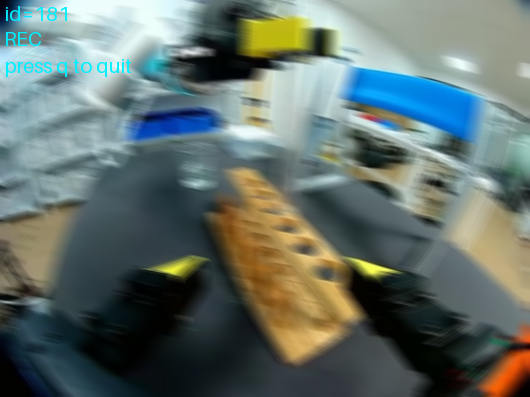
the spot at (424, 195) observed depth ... 2.1m
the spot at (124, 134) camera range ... 1.3m
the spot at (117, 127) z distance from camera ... 1.3m
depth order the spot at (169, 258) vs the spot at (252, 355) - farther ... The spot at (169, 258)
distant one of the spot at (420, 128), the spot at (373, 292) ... The spot at (420, 128)
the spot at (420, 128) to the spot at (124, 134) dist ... 6.4m
